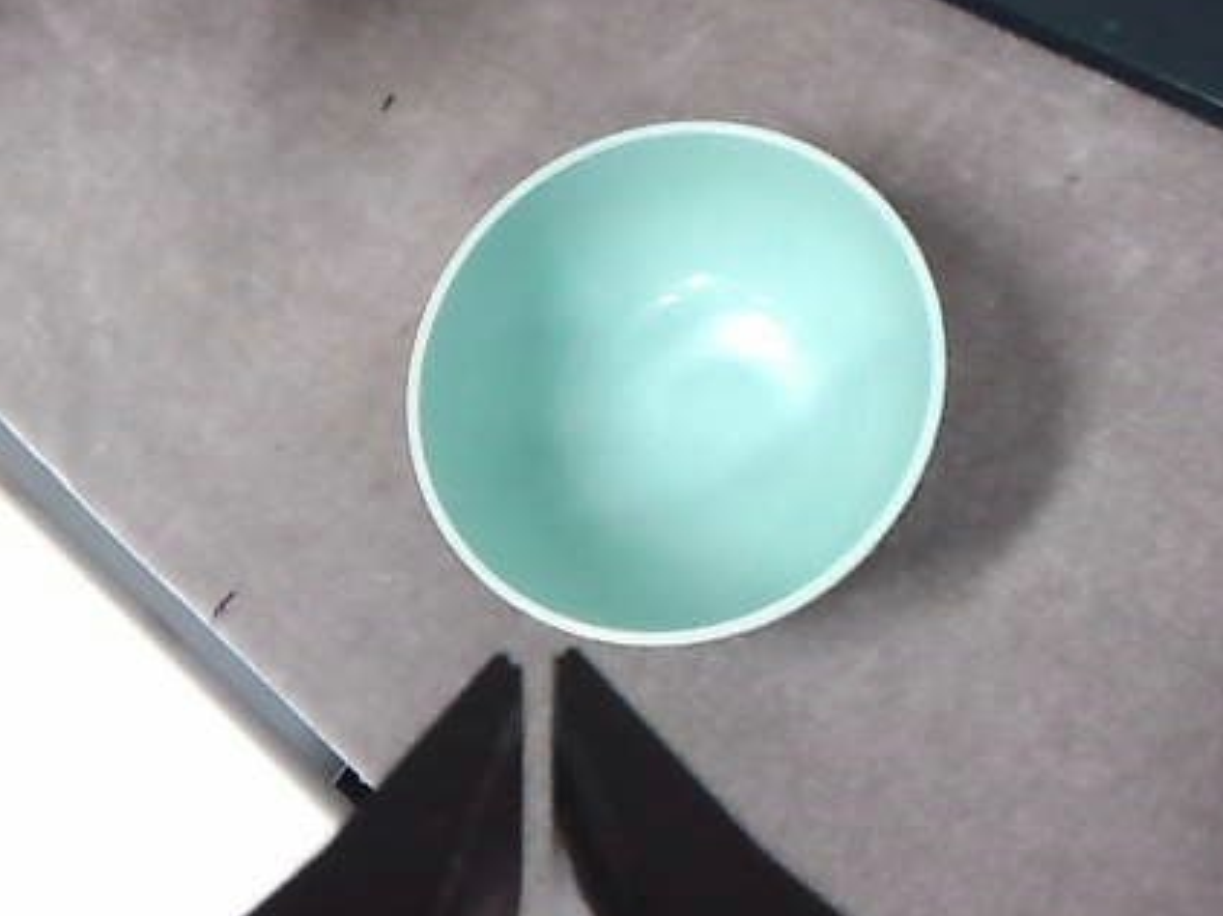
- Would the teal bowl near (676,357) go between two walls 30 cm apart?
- Yes
